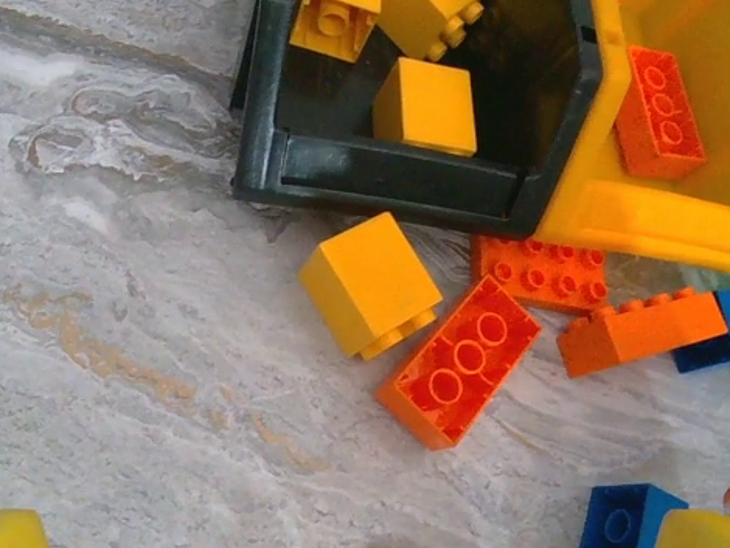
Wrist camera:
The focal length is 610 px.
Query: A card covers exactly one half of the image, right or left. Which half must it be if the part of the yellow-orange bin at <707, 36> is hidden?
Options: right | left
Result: right
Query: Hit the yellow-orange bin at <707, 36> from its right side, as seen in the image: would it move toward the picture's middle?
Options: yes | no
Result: yes
